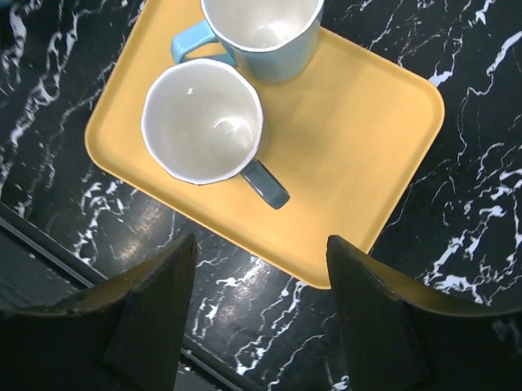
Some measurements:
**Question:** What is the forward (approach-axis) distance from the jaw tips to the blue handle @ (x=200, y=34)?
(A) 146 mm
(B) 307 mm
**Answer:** (A)

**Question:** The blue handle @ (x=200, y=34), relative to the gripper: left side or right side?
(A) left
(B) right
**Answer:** (A)

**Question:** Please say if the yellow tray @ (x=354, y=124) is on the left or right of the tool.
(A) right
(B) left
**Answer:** (A)

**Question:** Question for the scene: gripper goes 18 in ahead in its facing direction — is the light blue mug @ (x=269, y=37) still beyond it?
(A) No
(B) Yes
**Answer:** (A)

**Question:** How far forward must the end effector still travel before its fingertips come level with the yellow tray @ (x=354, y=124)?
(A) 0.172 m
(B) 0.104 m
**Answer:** (A)

